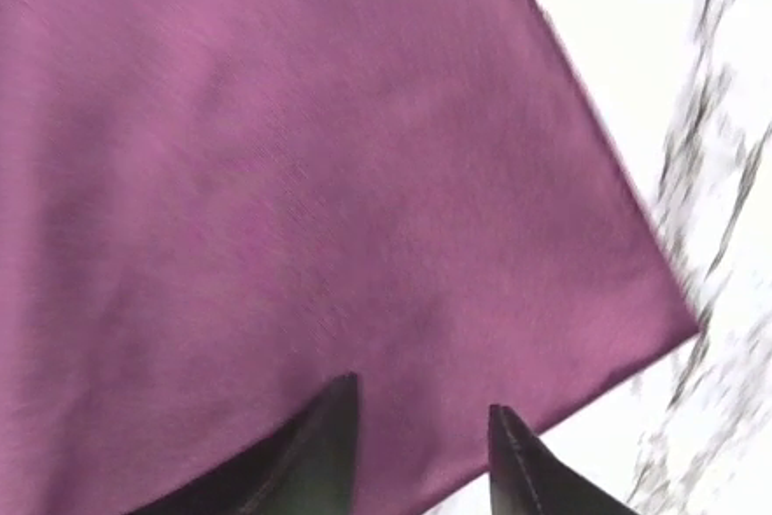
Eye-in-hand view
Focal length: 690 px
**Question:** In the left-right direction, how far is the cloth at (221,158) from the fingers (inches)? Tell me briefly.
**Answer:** For the cloth: 1.6 in left.

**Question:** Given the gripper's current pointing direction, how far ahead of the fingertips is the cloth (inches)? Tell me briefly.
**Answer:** About 1.6 in, forward only.

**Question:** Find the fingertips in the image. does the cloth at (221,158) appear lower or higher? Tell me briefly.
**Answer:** In the image, the cloth at (221,158) appears higher than the fingertips.

